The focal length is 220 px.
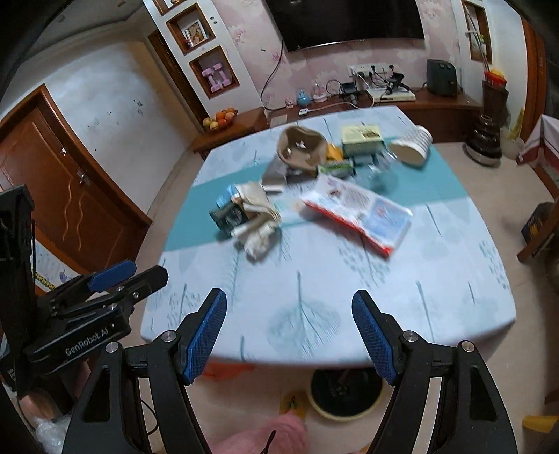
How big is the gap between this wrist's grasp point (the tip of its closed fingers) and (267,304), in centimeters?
18.3

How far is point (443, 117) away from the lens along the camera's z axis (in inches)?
44.76

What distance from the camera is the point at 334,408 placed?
562 mm

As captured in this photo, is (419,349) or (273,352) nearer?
(419,349)

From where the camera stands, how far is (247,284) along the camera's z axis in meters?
0.331

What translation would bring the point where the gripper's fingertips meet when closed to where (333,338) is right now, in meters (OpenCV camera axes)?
(0.057, 0.085, 0.117)

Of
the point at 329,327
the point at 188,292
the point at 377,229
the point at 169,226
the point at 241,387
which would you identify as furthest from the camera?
the point at 169,226

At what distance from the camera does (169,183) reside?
228.5cm

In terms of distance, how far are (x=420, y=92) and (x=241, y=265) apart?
2.022m

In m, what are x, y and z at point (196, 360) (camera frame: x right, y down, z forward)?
(-0.038, 0.050, 0.074)

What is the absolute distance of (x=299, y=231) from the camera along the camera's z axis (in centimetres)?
36.1

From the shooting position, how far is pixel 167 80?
2.151m

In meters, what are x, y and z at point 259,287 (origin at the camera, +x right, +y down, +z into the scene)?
(-0.042, 0.070, 0.321)

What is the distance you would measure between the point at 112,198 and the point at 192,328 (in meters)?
2.361

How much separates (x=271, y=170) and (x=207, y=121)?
1298 millimetres

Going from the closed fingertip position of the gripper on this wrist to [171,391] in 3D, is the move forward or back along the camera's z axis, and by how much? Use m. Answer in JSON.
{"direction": "back", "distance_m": 0.077}

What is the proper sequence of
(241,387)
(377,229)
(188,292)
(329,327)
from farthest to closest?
1. (241,387)
2. (188,292)
3. (377,229)
4. (329,327)

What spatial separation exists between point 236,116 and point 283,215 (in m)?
1.458

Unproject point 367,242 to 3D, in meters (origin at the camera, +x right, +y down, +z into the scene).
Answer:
(0.119, 0.002, 0.309)

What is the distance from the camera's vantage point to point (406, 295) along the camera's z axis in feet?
0.803

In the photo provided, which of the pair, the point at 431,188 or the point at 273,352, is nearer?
the point at 273,352

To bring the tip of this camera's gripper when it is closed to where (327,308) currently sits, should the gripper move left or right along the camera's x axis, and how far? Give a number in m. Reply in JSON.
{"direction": "right", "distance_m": 0.051}

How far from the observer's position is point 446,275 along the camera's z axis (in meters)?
0.237

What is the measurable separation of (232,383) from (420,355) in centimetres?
103.7

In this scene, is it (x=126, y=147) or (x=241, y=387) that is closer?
(x=241, y=387)

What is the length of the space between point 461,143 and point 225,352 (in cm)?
215.4

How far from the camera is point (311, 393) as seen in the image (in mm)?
558
